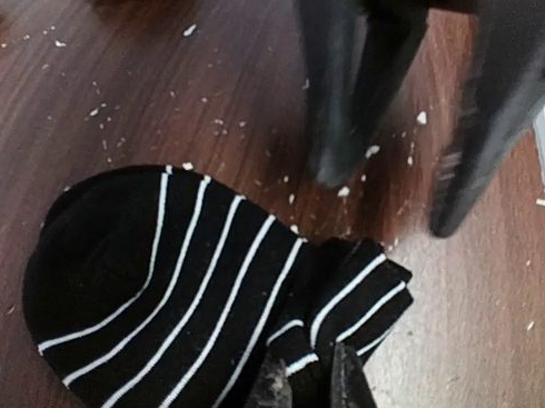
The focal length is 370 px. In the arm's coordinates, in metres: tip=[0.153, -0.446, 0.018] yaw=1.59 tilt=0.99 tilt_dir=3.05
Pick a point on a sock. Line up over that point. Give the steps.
Sock: pixel (161, 286)
Going straight down, the gripper lands at: (304, 364)
Gap right in the picture ≈ -0.044 m
Gap up in the picture ≈ 0.020 m
Picture right, in the arm's axes = (cos(yaw), sin(yaw)) = (cos(1.59), sin(1.59)) = (-0.019, 1.000)
Picture up, in the arm's axes = (-sin(yaw), cos(yaw)) = (-1.000, -0.019)
Move = gap right × picture right + gap up × picture up = -0.044 × (-0.019, 1.000) + 0.020 × (-1.000, -0.019) = (-0.019, -0.044) m
Goal = tip + move = (0.153, -0.446) + (-0.019, -0.044) = (0.134, -0.490) m
Length of the move = √((-0.019)² + (-0.044)²) = 0.048 m
Lined up before moving (within 0.02 m)? 0.048 ≥ 0.02, so no
